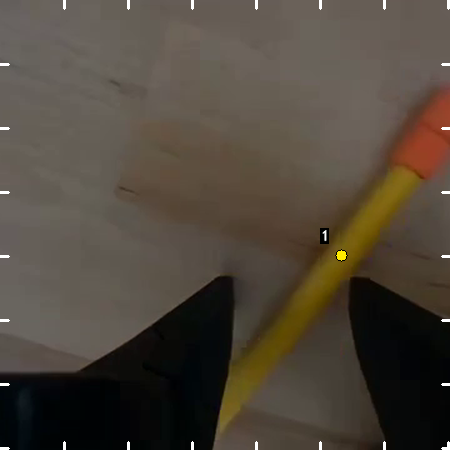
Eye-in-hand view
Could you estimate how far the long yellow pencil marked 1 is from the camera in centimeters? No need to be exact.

11 centimetres

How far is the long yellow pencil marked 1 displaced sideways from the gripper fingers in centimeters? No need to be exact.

1 centimetre right

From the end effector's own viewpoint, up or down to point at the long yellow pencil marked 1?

up

